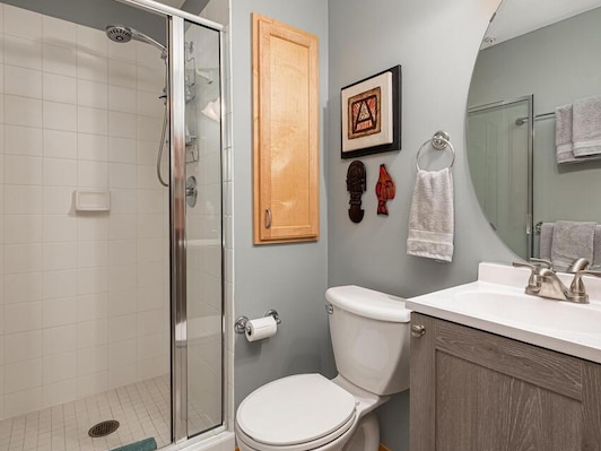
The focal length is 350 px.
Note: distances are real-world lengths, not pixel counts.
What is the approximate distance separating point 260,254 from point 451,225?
0.89m

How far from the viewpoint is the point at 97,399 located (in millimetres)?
2231

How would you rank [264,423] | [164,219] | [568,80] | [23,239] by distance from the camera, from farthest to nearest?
[164,219], [23,239], [264,423], [568,80]

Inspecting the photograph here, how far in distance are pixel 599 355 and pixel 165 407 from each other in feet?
7.01

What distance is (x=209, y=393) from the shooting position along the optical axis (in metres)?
1.74

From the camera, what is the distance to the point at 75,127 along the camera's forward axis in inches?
83.9

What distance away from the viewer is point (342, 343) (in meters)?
1.48

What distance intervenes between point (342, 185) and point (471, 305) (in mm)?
937

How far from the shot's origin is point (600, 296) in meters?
0.99

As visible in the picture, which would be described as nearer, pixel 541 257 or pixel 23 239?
pixel 541 257

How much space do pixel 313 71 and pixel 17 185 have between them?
1726mm

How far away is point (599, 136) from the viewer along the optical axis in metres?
0.98

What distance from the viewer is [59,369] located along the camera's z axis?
7.07ft

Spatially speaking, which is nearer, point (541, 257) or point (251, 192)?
point (541, 257)

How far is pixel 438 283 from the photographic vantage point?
141cm

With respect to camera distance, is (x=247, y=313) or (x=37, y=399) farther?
(x=37, y=399)

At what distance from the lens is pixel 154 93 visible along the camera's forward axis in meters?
2.36

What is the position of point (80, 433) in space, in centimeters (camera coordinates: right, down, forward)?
(-113, 107, 192)

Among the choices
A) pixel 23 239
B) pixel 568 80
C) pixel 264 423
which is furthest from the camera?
pixel 23 239

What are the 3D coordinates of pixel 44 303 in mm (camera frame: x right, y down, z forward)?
(-1450, 438, 2091)

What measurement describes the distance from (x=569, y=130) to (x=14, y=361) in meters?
2.78

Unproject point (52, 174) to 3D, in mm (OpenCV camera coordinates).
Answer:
(-1418, -296, 2077)

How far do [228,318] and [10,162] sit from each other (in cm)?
148
